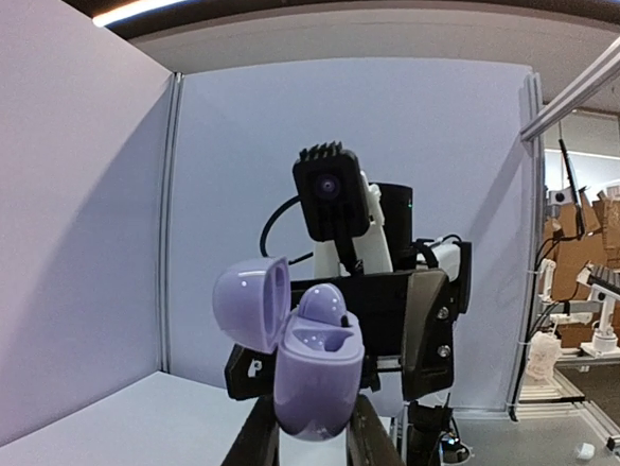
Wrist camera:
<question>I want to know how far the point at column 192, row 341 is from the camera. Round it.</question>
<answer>approx. 41 inches</answer>
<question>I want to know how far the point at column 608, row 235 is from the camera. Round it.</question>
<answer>approx. 114 inches</answer>
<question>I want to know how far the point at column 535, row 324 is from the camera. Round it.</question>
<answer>approx. 30 inches</answer>
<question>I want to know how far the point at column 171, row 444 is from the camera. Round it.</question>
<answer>approx. 25 inches</answer>
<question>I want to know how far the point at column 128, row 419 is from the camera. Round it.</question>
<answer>approx. 27 inches</answer>
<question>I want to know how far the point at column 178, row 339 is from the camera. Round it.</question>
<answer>approx. 41 inches</answer>
